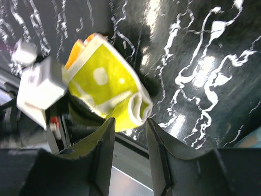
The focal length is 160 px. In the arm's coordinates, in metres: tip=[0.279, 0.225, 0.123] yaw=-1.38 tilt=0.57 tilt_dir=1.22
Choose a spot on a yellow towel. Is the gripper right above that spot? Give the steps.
Yellow towel: pixel (106, 87)
Spot straight below the gripper: (168, 74)
Offset right in the picture ≈ -0.108 m
Offset up in the picture ≈ -0.045 m
Picture right, in the arm's axes = (cos(yaw), sin(yaw)) = (cos(-1.38), sin(-1.38)) = (0.190, -0.982)
Picture up, in the arm's axes = (-sin(yaw), cos(yaw)) = (0.982, 0.190)
Move = offset right × picture right + offset up × picture up = -0.108 × (0.190, -0.982) + (-0.045) × (0.982, 0.190) = (-0.065, 0.098) m
Target = tip + move = (0.279, 0.225) + (-0.065, 0.098) = (0.214, 0.323) m
Distance to move = √((-0.065)² + 0.098²) = 0.118 m
Lined up (within 0.02 m)? 0.118 ≥ 0.02, so no
